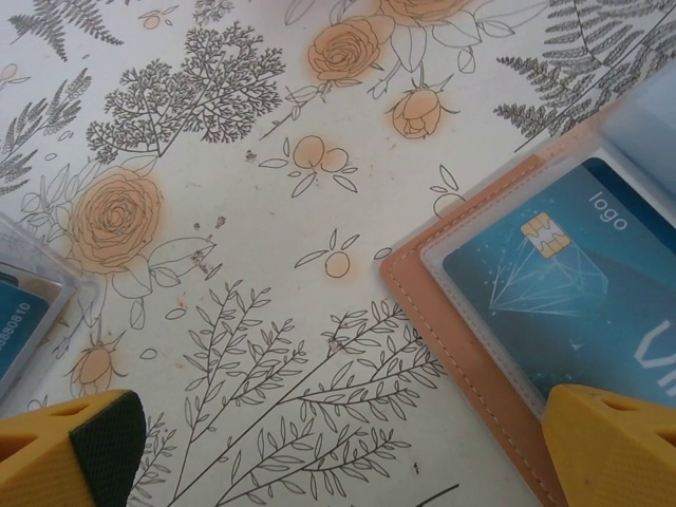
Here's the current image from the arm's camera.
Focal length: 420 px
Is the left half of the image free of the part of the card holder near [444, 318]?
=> yes
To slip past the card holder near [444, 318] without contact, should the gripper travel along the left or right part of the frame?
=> left
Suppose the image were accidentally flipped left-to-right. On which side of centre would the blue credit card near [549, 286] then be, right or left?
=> left
